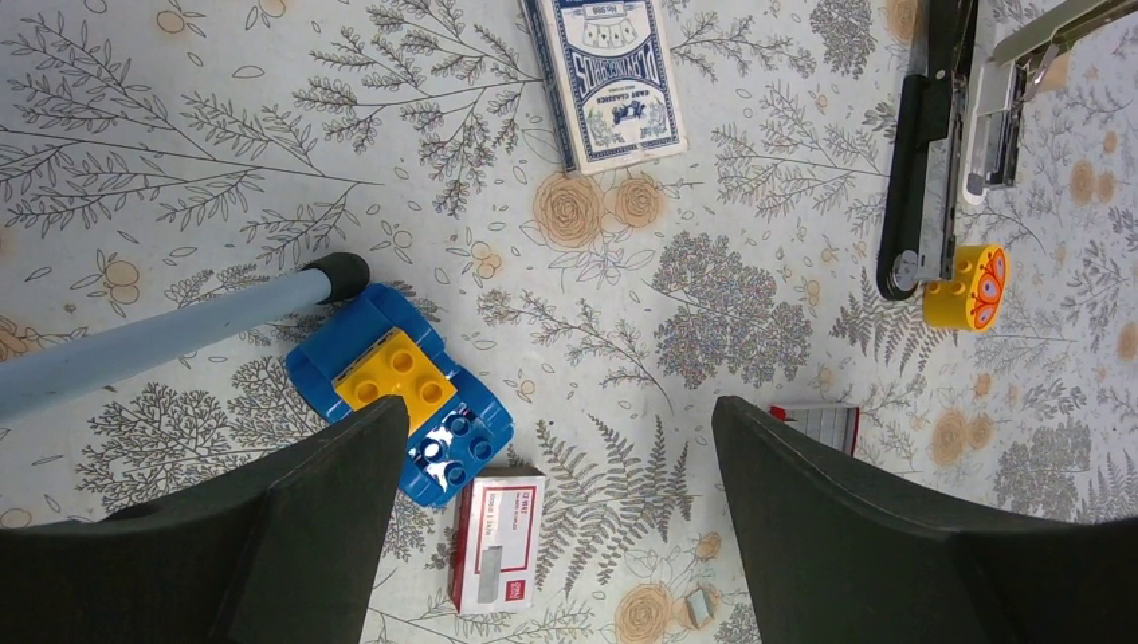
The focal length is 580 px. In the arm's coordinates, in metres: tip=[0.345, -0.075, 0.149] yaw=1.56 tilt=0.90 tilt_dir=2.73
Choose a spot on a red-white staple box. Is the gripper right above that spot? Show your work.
Red-white staple box: pixel (503, 495)
Spot straight below the gripper: (449, 353)
Offset right in the image ≈ 0.027 m
Offset up in the image ≈ -0.071 m
Image right, in the arm's axes = (cos(yaw), sin(yaw)) = (cos(1.56), sin(1.56)) = (0.011, 1.000)
Image up, in the arm's axes = (-sin(yaw), cos(yaw)) = (-1.000, 0.011)
Move = offset right · image right + offset up · image up = 0.027 · (0.011, 1.000) + (-0.071) · (-1.000, 0.011) = (0.071, 0.026) m
Target = tip + move = (0.345, -0.075) + (0.071, 0.026) = (0.416, -0.049) m
Length of the move = √(0.071² + 0.026²) = 0.076 m
Lined up (within 0.02 m)? 0.076 ≥ 0.02, so no
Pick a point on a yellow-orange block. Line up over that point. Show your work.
Yellow-orange block: pixel (392, 369)
Spot straight below the gripper: (449, 353)
Offset right in the image ≈ -0.031 m
Offset up in the image ≈ 0.000 m
Image right, in the arm's axes = (cos(yaw), sin(yaw)) = (cos(1.56), sin(1.56)) = (0.011, 1.000)
Image up, in the arm's axes = (-sin(yaw), cos(yaw)) = (-1.000, 0.011)
Move = offset right · image right + offset up · image up = -0.031 · (0.011, 1.000) + 0.000 · (-1.000, 0.011) = (0.000, -0.031) m
Target = tip + move = (0.345, -0.075) + (0.000, -0.031) = (0.345, -0.106) m
Length of the move = √(0.000² + (-0.031)²) = 0.031 m
Lined up before the move (within 0.02 m)? 0.031 ≥ 0.02, so no
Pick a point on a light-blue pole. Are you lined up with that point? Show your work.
Light-blue pole: pixel (48, 376)
Spot straight below the gripper: (449, 353)
Offset right in the image ≈ -0.113 m
Offset up in the image ≈ 0.009 m, ignoring height (the point only appears below the landing spot because of the viewpoint)
Image right, in the arm's axes = (cos(yaw), sin(yaw)) = (cos(1.56), sin(1.56)) = (0.011, 1.000)
Image up, in the arm's axes = (-sin(yaw), cos(yaw)) = (-1.000, 0.011)
Move = offset right · image right + offset up · image up = -0.113 · (0.011, 1.000) + 0.009 · (-1.000, 0.011) = (-0.010, -0.113) m
Target = tip + move = (0.345, -0.075) + (-0.010, -0.113) = (0.335, -0.188) m
Length of the move = √((-0.010)² + (-0.113)²) = 0.113 m
Lined up (within 0.02 m)? 0.113 ≥ 0.02, so no
